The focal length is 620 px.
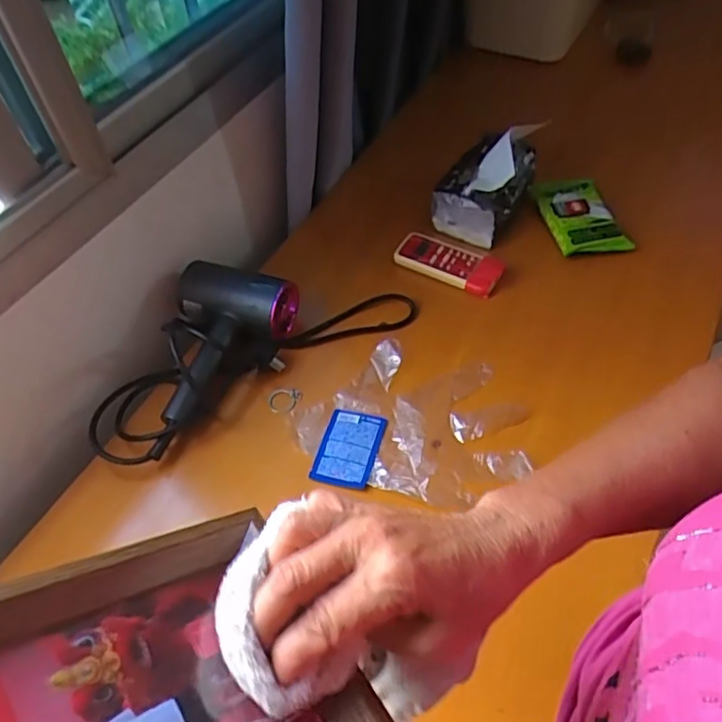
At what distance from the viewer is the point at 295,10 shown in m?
0.651

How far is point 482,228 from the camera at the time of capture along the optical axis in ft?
2.560

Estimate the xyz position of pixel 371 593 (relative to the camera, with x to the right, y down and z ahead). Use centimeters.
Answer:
(0.4, 9.6, 25.3)

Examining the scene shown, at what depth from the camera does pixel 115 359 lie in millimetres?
710

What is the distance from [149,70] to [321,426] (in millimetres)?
601

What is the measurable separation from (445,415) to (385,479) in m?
0.099

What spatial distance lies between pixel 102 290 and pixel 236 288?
17.2 centimetres

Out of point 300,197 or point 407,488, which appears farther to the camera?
point 300,197

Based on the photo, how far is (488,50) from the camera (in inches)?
39.60

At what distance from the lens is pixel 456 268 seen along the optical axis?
768mm

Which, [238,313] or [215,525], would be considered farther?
[238,313]

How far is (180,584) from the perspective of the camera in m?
0.297

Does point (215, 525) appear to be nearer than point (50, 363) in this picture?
Yes

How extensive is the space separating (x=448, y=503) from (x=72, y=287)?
485 millimetres

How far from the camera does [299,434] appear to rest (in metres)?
0.659

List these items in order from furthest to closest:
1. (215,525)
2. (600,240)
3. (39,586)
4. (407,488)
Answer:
(600,240) > (407,488) > (215,525) > (39,586)

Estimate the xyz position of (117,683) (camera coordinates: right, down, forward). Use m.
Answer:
(-0.100, 0.133, 0.253)

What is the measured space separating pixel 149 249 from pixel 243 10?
302 mm

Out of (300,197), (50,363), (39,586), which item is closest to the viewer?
(39,586)

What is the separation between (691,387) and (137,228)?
0.635 metres

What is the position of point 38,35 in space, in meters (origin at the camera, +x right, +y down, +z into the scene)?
(-0.257, -0.259, 0.490)

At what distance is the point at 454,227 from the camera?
799 millimetres

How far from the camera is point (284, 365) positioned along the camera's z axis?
2.326 feet
